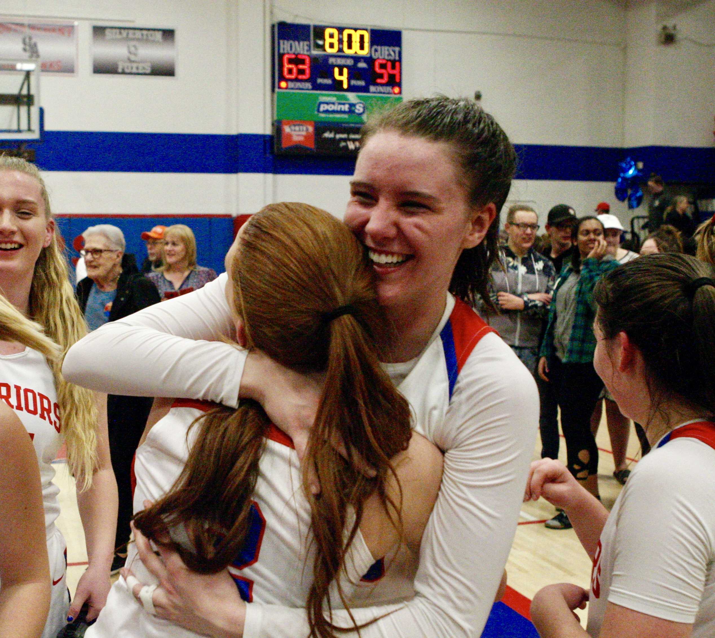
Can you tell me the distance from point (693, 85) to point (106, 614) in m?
11.7

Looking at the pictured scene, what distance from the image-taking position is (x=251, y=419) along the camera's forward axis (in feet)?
3.42

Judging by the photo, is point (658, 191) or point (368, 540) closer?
point (368, 540)

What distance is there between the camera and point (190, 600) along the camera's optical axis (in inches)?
39.5

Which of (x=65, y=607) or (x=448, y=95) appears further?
(x=448, y=95)

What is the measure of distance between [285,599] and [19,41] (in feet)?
32.1

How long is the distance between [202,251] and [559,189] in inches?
212

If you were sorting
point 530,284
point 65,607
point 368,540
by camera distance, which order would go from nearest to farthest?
1. point 368,540
2. point 65,607
3. point 530,284

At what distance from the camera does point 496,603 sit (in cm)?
281

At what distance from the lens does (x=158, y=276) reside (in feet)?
19.0

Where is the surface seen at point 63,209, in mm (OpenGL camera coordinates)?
(-3798, 1413, -9391)

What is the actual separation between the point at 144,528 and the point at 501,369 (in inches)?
22.3

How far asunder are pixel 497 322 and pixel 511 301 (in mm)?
194

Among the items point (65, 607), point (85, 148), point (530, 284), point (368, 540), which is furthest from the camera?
point (85, 148)

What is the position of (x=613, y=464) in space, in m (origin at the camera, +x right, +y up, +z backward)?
(1.89, -1.07, -5.34)

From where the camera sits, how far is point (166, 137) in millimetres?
9664

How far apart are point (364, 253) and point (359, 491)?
40cm

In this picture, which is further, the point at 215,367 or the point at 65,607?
the point at 65,607

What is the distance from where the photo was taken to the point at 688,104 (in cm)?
1080

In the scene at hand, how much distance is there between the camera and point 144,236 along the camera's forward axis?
23.4 ft

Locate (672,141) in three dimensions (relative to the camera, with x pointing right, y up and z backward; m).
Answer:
(4.69, 2.64, -10.79)

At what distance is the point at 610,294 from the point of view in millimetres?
1337

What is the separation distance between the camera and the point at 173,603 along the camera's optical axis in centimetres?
102
